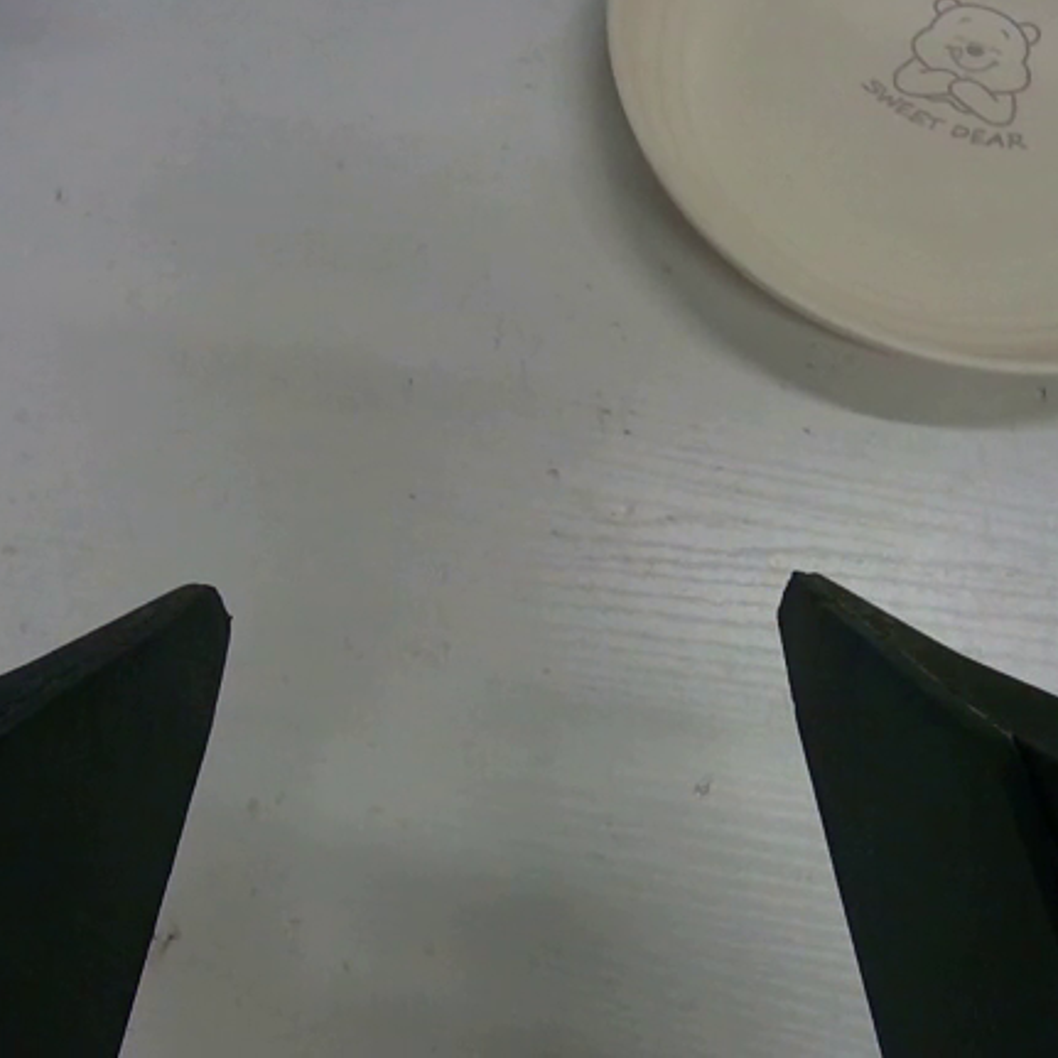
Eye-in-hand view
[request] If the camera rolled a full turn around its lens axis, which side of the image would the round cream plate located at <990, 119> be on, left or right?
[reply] right
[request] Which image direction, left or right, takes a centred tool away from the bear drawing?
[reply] left
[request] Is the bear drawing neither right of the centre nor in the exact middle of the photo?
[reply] no
